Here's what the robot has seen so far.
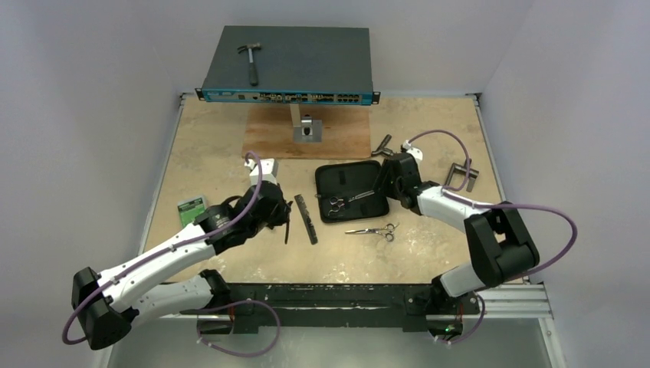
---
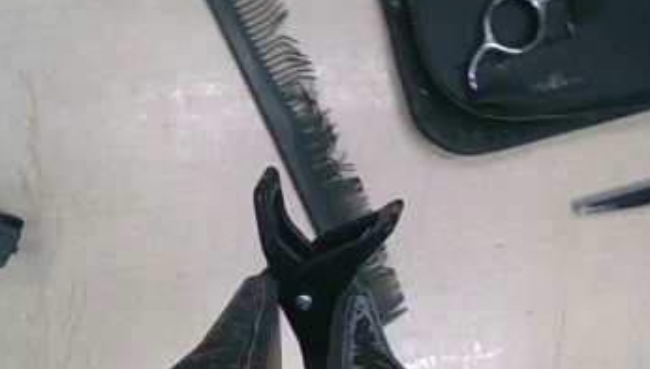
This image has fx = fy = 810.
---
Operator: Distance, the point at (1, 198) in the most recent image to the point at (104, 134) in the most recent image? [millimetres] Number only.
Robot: 40
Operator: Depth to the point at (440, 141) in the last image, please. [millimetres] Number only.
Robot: 308
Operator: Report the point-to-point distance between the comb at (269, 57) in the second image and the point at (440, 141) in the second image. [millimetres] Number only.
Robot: 72
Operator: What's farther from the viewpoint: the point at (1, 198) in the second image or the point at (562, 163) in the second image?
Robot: point at (562, 163) in the second image
